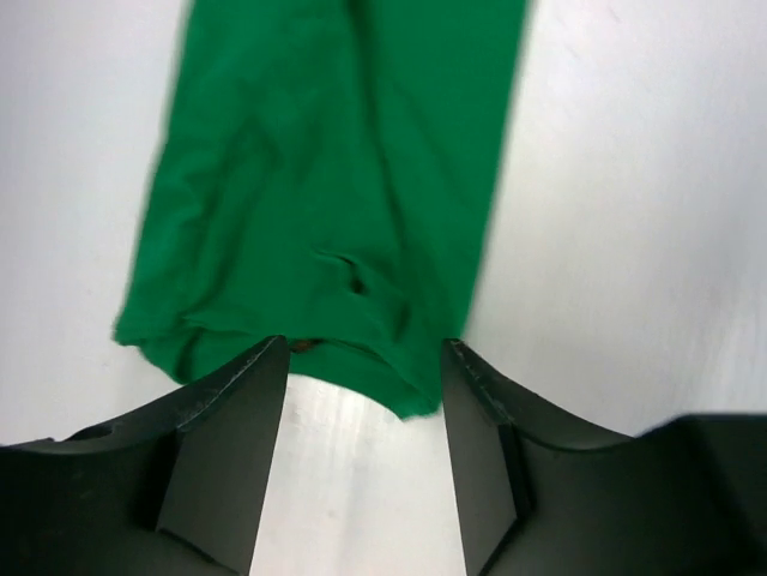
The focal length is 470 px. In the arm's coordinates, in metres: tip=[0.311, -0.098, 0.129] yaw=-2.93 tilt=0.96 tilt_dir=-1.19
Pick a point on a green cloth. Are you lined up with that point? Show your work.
Green cloth: at (320, 197)
Spot straight below the gripper: (417, 337)
Error right in the image ≈ -0.056 m
Error up in the image ≈ 0.079 m
Image right, in the arm's axes = (cos(yaw), sin(yaw)) = (cos(-2.93), sin(-2.93)) = (-0.978, -0.210)
Image up, in the arm's axes = (-sin(yaw), cos(yaw)) = (0.210, -0.978)
Move = error right × image right + error up × image up = -0.056 × (-0.978, -0.210) + 0.079 × (0.210, -0.978) = (0.071, -0.066) m
Goal = tip + move = (0.311, -0.098) + (0.071, -0.066) = (0.382, -0.164) m
Distance to move = √(0.071² + (-0.066)²) = 0.097 m
Lined up (within 0.02 m)? 0.097 ≥ 0.02, so no
